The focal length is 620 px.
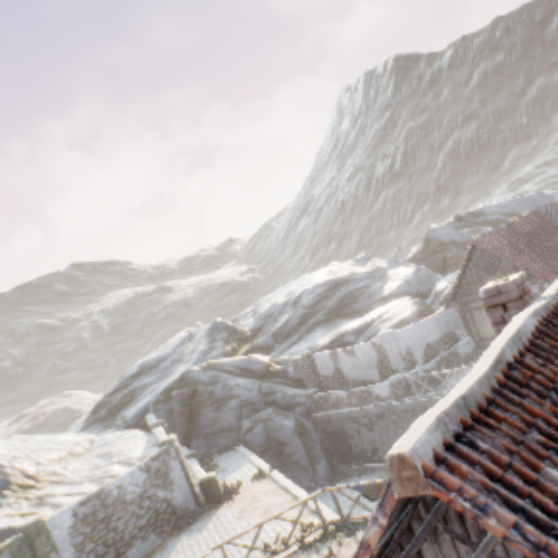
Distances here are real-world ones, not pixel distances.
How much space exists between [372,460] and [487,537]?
2758cm

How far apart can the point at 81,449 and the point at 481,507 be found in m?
35.5

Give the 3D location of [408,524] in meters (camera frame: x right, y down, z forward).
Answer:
(1.12, 2.08, 5.07)

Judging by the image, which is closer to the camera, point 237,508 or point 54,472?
point 237,508

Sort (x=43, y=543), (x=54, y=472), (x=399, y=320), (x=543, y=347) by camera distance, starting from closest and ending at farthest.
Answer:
(x=543, y=347)
(x=43, y=543)
(x=54, y=472)
(x=399, y=320)

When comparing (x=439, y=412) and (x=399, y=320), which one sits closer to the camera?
(x=439, y=412)

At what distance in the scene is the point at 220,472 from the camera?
30.1m

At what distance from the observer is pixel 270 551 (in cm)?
1781

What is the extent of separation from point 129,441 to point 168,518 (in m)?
9.81

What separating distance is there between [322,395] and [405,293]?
42.1ft

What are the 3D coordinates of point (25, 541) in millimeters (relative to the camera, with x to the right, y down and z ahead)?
(-7738, 8297, 20610)

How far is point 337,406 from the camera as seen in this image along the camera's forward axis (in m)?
32.6

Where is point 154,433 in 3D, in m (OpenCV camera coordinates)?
(-5.61, 7.38, 30.16)

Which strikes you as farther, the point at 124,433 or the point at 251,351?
the point at 251,351

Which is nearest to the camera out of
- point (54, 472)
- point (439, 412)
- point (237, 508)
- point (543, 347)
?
point (439, 412)

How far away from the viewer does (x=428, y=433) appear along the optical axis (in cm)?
432

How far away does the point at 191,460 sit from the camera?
100ft

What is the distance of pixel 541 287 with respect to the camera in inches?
1115

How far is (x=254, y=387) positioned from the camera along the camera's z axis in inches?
1376

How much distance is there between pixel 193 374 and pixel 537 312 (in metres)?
30.9

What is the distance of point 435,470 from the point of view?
160 inches

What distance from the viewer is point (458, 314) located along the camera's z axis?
32512 mm

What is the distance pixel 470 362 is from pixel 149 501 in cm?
1653
